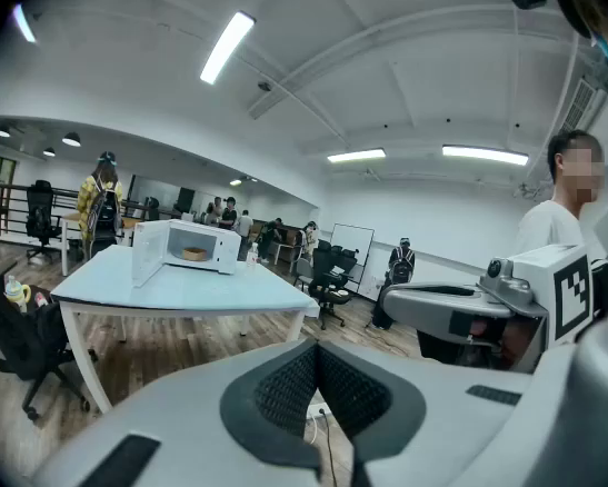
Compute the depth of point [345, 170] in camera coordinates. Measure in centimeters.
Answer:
about 423.5 centimeters
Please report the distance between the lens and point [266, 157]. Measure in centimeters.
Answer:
about 364.3 centimeters
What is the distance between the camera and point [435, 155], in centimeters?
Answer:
about 254.7 centimeters
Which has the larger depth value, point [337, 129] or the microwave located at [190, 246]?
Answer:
point [337, 129]
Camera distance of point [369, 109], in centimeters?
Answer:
about 230.8 centimeters
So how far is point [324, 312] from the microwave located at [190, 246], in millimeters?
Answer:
about 2021 millimeters
